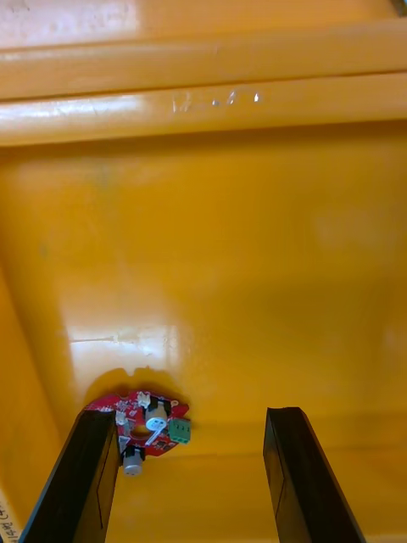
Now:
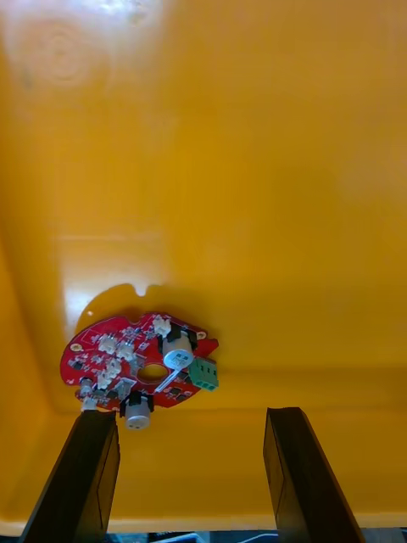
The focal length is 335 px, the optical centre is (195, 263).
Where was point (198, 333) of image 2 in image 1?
[172, 402]
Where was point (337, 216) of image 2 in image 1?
[261, 317]
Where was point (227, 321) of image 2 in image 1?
[194, 390]
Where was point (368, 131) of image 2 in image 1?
[271, 266]
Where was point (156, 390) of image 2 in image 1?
[146, 444]
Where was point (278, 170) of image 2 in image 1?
[214, 292]
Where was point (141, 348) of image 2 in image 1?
[131, 414]
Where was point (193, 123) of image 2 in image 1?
[153, 269]
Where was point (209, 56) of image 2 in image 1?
[158, 232]
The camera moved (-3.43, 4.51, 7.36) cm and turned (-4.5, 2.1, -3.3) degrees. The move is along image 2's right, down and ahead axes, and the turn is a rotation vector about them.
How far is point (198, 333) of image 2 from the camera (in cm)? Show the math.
Same point in image 1: (172, 402)
Lens distortion: small
Corrected for the turn = (172, 402) rotated by (4.5, -2.1, 3.3) degrees = (153, 371)
Parallax in x = 153 - 198 = -45 px
Pixels from centre = 153 - 195 = -42 px
Depth = (focal length * move right - pixels from centre * move ahead) / parallax = (335 * (-3.43) - (-42) * 7.36) / (-45) = (-1149.05 - (-309.12)) / (-45) = -839.93 / (-45) = 18.7 cm
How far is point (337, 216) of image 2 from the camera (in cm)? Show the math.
Same point in image 1: (261, 317)
Lens distortion: small
Corrected for the turn = (261, 317) rotated by (4.5, -2.1, 3.3) degrees = (245, 293)
Parallax in x = 245 - 337 = -92 px
Pixels from centre = 245 - 195 = 50 px
Depth = (focal length * move right - pixels from centre * move ahead) / parallax = (335 * (-3.43) - 50 * 7.36) / (-92) = (-1149.05 - 368) / (-92) = -1517.05 / (-92) = 16.5 cm
